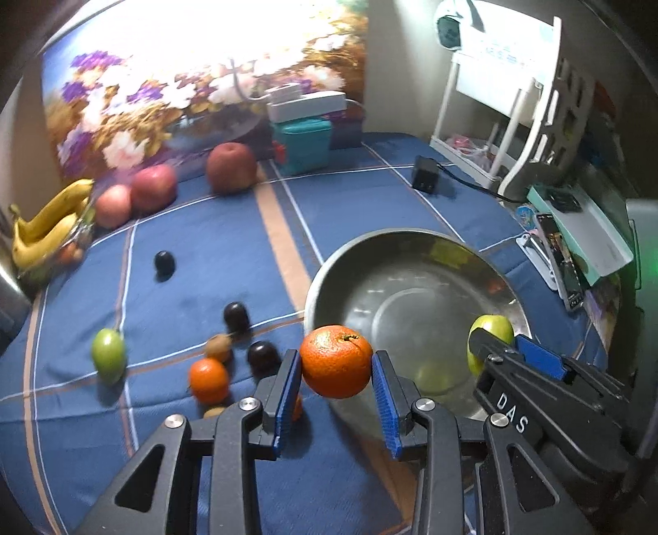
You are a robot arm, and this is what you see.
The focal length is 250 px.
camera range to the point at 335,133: 0.407 metres
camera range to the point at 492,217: 0.362 metres
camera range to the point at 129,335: 0.196 metres
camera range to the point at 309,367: 0.117 metres
